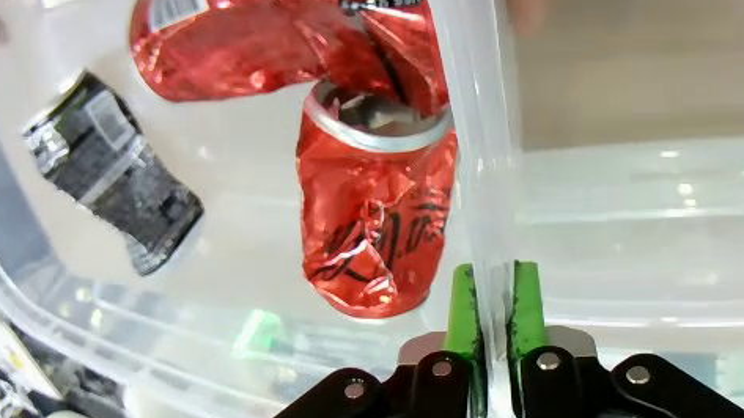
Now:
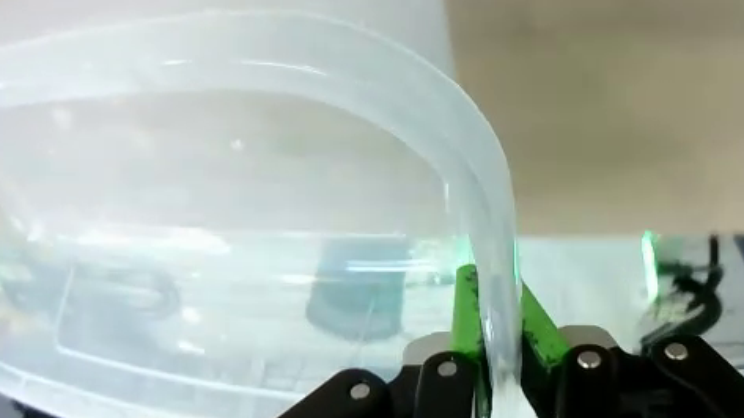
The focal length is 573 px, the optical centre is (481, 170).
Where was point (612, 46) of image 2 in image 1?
out of view
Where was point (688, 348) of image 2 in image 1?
on the gripper
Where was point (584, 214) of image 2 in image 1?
out of view
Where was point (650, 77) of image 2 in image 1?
out of view
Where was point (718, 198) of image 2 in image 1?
out of view
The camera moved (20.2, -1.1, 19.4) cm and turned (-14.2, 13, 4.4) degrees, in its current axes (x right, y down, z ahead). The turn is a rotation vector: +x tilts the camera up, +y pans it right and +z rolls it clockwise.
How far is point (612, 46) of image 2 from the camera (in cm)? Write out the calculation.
In image 1: out of view, so can't triangulate
Depth by eye ~ 20.2 cm
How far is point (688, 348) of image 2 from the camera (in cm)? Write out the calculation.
In image 1: it moves with the camera, so can't triangulate
Depth by eye ~ 10.8 cm
